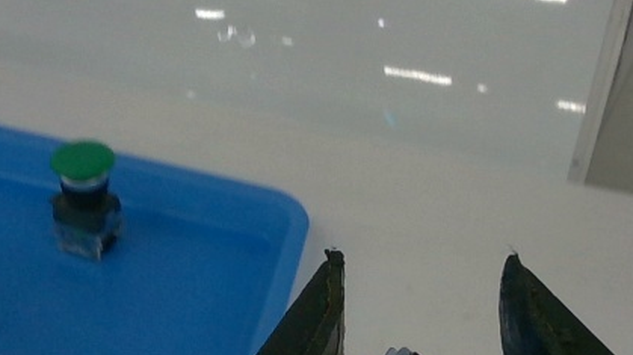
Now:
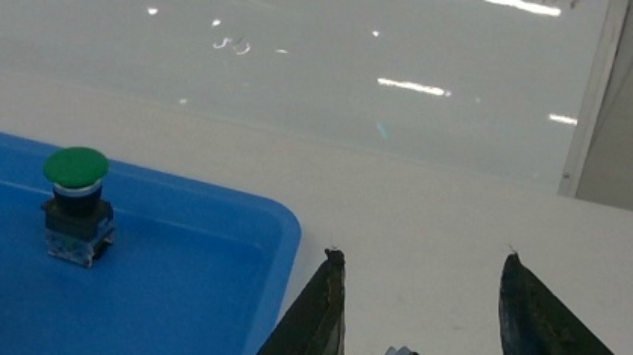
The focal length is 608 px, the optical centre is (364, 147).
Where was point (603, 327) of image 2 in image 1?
[614, 314]
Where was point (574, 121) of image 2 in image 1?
[583, 107]
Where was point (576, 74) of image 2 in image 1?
[584, 60]
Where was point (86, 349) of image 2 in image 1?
[96, 342]
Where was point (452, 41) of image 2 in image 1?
[458, 29]
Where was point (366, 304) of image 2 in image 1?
[375, 294]
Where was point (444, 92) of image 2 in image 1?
[451, 81]
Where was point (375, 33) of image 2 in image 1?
[380, 23]
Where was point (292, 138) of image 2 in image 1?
[298, 129]
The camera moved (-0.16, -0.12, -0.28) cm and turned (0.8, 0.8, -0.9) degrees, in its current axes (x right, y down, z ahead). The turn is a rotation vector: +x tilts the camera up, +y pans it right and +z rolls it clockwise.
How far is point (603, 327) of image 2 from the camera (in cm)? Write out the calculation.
Same point in image 1: (614, 314)
Lens distortion: small
Corrected for the turn = (614, 314) rotated by (-0.8, -0.8, 0.9) degrees = (602, 326)
Disparity in x = 602 - 603 = -1 px, too small to triangulate
Estimated depth ≈ 48.6 cm
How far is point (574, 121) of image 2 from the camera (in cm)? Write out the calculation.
Same point in image 1: (583, 107)
Lens distortion: small
Corrected for the turn = (583, 107) rotated by (-0.8, -0.8, 0.9) degrees = (574, 119)
Disparity in y = 119 - 121 = -2 px, too small to triangulate
Estimated depth ≈ 63.8 cm
